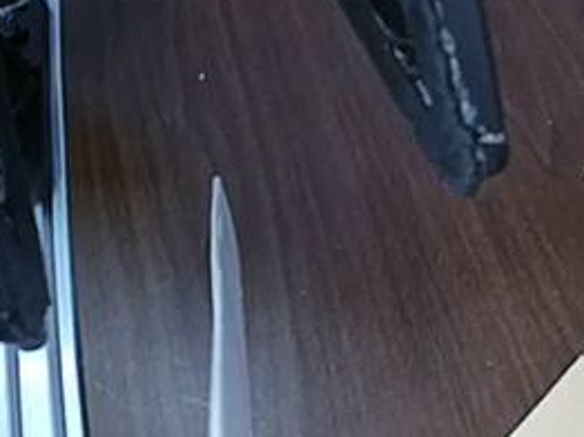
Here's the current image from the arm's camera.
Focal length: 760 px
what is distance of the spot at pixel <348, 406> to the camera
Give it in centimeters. The z-distance from the camera to the spot at pixel <348, 406> is 34.4 cm.
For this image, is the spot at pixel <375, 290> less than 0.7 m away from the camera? yes
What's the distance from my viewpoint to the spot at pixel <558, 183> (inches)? Along the camera's viewing axis, the spot at pixel <558, 183> is 14.3 in out.
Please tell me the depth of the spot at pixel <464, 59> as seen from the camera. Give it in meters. Seen from the camera, the spot at pixel <464, 59> lies at a depth of 0.086 m.
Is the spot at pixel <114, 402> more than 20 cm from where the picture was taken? yes
